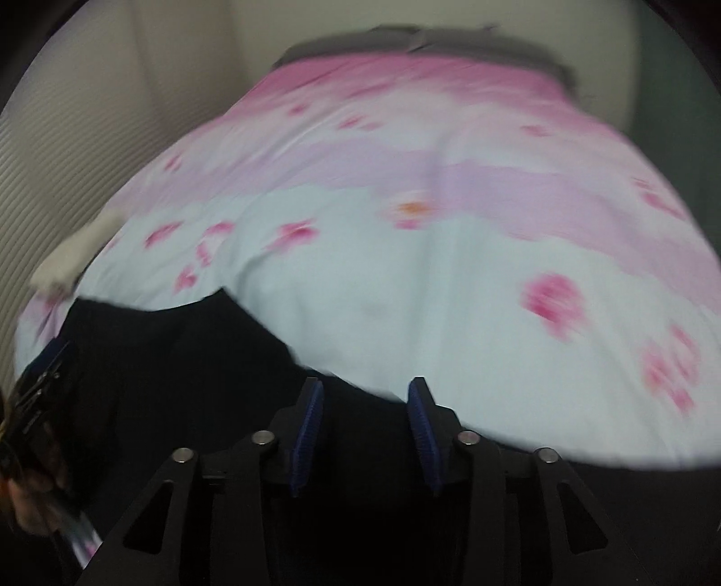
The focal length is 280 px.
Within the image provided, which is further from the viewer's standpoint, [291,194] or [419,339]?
[291,194]

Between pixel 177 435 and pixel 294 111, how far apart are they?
723mm

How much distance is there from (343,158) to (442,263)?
219mm

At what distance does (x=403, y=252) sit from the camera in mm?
242

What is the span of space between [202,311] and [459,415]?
228mm

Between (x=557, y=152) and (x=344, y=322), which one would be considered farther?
(x=557, y=152)

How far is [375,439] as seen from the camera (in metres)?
0.140

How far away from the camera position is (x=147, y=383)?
0.602 feet

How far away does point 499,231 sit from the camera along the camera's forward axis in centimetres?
25.3

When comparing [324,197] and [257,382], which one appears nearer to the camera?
[257,382]

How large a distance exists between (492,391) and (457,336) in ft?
0.161

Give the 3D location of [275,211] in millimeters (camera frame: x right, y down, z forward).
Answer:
(-99, -110, 287)

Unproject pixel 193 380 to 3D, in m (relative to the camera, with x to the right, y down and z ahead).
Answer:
(-0.132, 0.055, 0.180)

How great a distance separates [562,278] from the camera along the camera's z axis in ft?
0.708

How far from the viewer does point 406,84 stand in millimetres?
708

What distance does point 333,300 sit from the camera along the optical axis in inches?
8.63

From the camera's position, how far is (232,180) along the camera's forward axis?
395 mm

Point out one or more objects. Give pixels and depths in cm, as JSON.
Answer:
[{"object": "duvet", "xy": [428, 270], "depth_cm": 23.1}]
